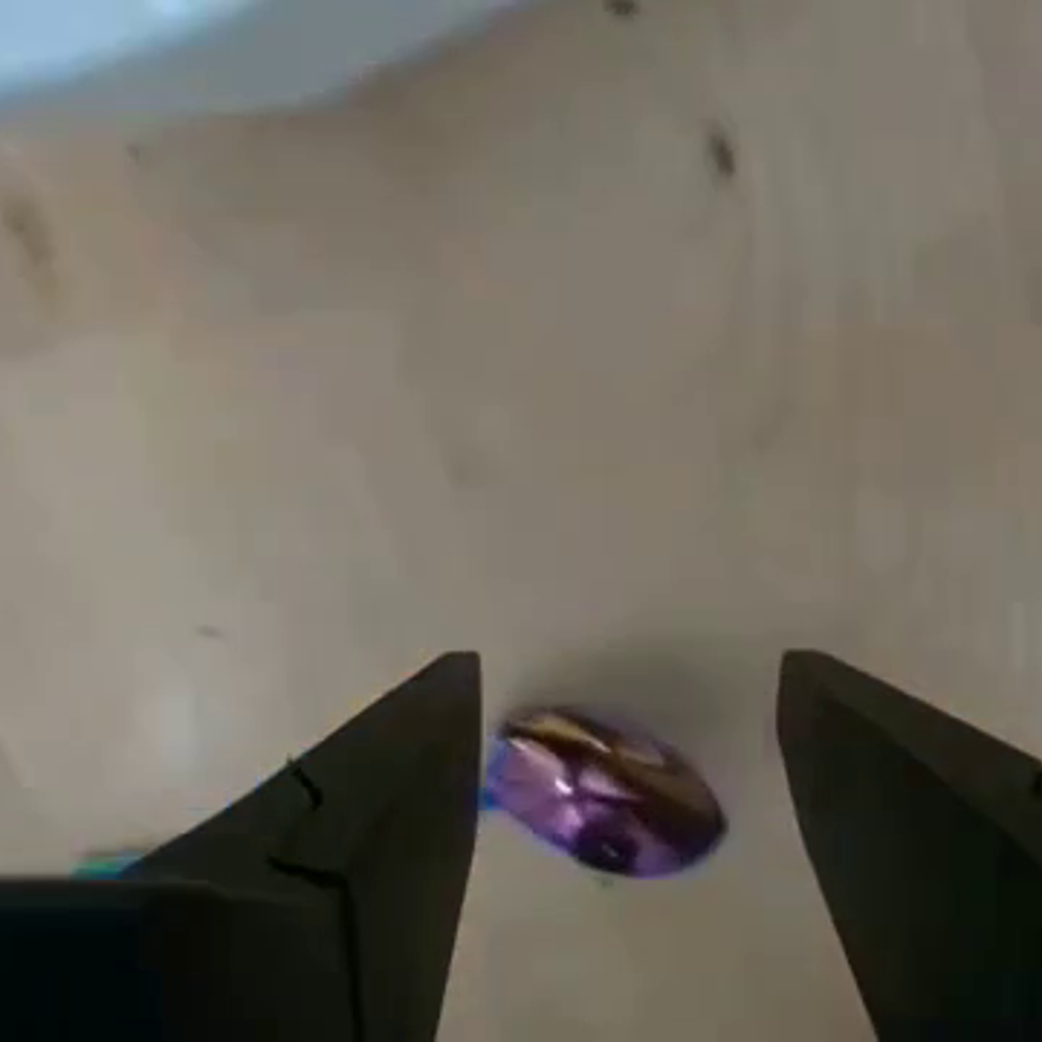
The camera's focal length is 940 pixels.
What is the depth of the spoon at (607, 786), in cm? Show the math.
True span ~ 2.4 cm
Endpoints: (573, 855), (634, 734)
Span in pixels = sqrt((634 - 573)**2 + (855 - 734)**2) = 136 px
Depth = focal length * true span / span in pixels = 940 * 2.4 / 136 = 16.6 cm
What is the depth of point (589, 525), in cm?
16.1
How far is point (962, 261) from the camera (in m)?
0.131
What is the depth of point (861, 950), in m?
0.086
